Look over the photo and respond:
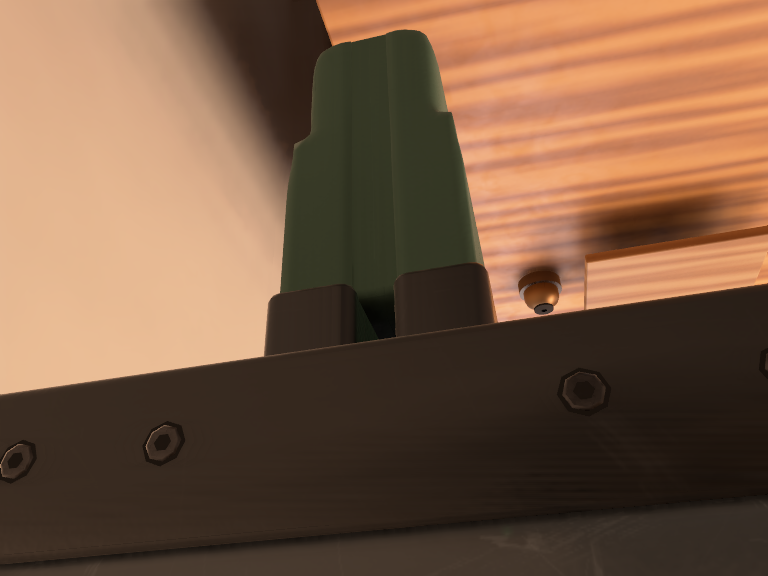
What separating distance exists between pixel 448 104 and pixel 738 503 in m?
0.477

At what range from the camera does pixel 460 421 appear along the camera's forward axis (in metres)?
0.064

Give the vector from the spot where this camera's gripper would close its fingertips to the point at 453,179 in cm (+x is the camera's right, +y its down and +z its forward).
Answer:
(0.7, 1.8, -3.8)

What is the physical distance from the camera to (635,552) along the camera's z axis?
5.3 centimetres

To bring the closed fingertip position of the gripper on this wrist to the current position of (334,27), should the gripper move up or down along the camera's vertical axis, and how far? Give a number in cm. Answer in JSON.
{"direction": "up", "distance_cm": 14.2}

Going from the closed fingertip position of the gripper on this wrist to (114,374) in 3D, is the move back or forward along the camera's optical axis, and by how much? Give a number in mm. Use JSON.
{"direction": "forward", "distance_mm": 272}

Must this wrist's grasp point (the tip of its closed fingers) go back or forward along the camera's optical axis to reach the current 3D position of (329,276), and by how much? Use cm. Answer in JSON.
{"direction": "back", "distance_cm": 4.2}

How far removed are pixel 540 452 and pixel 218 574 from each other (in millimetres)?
31

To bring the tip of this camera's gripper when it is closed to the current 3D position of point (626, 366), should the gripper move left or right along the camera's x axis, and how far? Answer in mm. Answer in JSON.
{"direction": "right", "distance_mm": 21}

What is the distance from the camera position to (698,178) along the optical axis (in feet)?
1.915

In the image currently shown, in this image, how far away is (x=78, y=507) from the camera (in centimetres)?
6.9

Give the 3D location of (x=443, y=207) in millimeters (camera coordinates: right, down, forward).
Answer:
(8, -11, 87)

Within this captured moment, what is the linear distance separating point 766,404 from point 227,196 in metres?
0.589

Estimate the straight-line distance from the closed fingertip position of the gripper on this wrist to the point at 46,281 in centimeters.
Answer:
29.0

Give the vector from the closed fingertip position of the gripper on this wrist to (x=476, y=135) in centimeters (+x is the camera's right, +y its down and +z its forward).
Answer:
(7.2, -9.0, 40.5)

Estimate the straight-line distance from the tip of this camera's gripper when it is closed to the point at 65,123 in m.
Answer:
0.330

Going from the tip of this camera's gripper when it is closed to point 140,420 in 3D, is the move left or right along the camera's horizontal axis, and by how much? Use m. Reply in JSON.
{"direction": "left", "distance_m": 0.028}

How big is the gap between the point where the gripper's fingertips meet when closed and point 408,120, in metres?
0.031

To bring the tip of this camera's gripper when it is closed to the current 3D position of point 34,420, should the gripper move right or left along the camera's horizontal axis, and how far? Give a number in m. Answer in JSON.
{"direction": "left", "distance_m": 0.042}

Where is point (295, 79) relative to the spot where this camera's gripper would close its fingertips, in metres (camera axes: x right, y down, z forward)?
(-0.123, -0.252, 0.781)
